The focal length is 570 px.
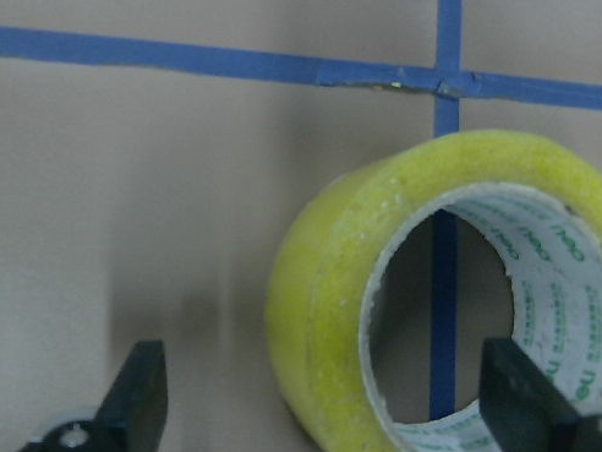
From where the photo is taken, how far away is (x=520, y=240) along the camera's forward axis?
0.633ft

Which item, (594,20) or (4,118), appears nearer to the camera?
(4,118)

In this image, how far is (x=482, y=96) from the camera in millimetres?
215

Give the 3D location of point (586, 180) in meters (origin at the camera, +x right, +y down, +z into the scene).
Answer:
(0.081, -0.013, 0.166)

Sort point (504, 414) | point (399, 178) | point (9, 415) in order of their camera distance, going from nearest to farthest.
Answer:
point (504, 414)
point (399, 178)
point (9, 415)

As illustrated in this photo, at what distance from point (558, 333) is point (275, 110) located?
0.393 ft

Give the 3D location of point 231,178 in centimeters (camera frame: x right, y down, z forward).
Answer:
(-2.3, -1.6, 19.0)

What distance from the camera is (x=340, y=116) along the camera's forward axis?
0.657 ft

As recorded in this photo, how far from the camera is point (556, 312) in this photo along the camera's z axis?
193mm

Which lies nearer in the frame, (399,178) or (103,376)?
(399,178)

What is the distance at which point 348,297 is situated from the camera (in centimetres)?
14.7

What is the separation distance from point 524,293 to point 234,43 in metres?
0.13

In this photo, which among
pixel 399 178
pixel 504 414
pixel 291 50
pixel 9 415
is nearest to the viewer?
pixel 504 414

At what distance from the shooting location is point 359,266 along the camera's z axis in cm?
14.7

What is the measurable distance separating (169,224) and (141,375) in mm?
68

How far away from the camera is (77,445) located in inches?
3.89

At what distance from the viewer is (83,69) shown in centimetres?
17.9

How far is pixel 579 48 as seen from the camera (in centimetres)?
22.7

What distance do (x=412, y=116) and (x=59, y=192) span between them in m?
0.12

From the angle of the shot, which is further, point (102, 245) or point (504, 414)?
point (102, 245)

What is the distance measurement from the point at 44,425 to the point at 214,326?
0.188 ft

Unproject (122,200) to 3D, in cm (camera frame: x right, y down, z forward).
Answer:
(-5.7, -0.8, 18.1)
